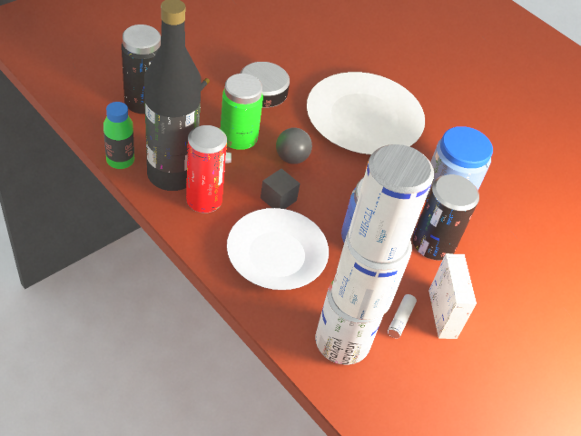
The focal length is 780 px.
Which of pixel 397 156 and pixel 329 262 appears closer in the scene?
pixel 397 156

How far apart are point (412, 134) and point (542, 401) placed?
483 millimetres

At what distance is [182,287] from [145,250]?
0.519ft

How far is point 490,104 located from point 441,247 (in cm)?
39.1

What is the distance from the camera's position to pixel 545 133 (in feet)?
4.422

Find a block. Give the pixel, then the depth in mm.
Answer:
[280, 190], 1135 mm

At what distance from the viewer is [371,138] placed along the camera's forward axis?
4.201 ft

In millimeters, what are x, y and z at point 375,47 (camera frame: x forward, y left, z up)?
(1444, -158, 317)

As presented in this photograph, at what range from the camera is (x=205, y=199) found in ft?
3.653

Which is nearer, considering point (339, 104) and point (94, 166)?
point (94, 166)

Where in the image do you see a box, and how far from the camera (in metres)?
(451, 296), 1.004 metres

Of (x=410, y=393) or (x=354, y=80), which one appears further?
(x=354, y=80)

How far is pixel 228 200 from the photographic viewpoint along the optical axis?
1.163 metres

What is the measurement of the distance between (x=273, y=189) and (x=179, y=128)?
0.547 ft

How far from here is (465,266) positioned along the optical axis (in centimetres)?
102.4

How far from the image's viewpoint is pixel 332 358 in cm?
99.8

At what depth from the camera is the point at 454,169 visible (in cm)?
113.3

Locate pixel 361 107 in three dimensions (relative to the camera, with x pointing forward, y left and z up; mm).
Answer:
(1326, -122, 188)

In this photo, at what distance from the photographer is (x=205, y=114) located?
127.5 cm
